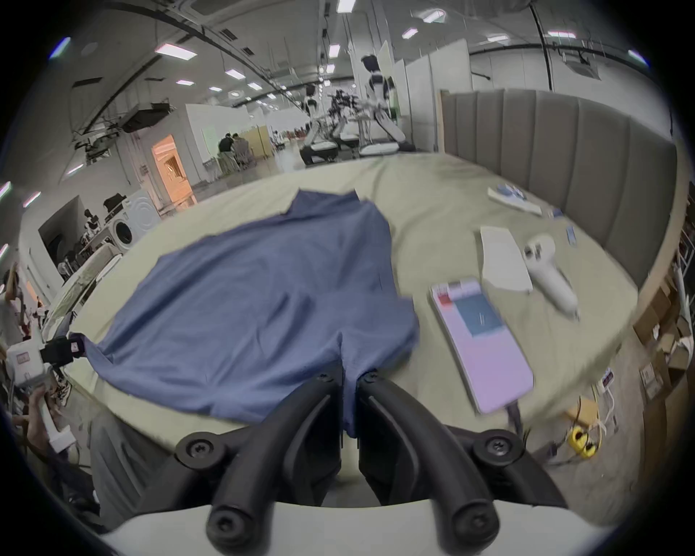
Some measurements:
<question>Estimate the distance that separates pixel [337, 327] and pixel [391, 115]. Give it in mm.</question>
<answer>About 2811 mm.</answer>
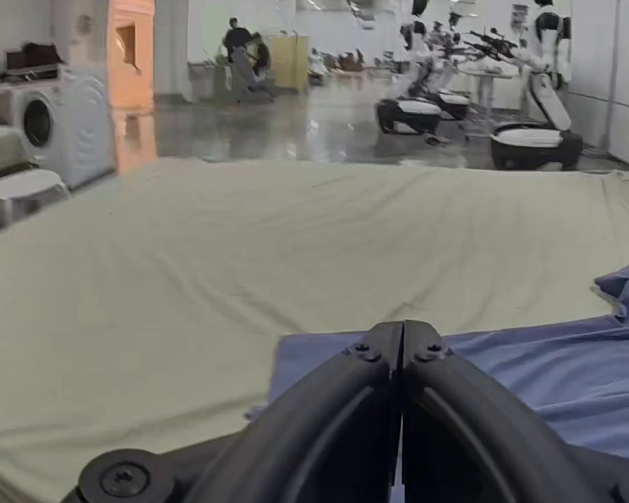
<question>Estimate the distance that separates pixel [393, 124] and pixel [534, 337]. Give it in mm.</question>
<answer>About 3875 mm.</answer>
